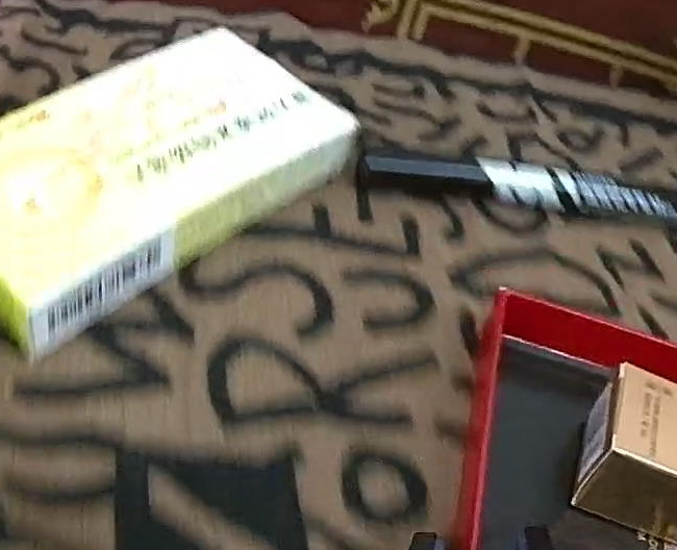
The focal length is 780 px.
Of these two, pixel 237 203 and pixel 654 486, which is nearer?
pixel 654 486

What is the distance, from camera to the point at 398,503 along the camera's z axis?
0.176 m

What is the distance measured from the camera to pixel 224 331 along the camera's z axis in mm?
204

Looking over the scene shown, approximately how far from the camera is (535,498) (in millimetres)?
169

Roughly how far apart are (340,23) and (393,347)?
0.737 feet

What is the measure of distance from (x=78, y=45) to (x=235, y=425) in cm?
19.4

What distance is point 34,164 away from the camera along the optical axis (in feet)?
0.667

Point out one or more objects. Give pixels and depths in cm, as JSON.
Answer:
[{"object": "black marker", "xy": [537, 185], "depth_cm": 26.4}, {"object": "yellow-green box", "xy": [131, 178], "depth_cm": 20.7}]

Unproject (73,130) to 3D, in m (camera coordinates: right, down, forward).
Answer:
(-0.078, -0.043, 0.215)

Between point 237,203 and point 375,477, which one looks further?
point 237,203

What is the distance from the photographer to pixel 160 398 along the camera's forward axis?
7.30 inches

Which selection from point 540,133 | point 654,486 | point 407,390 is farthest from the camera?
point 540,133

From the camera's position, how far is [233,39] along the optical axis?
261mm

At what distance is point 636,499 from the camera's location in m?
0.160

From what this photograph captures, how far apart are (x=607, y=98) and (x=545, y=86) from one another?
0.034 metres

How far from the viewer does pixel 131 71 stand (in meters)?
0.238

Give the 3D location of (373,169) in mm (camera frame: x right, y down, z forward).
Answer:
(11, -35, 255)

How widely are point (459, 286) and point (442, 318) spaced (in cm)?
1.6
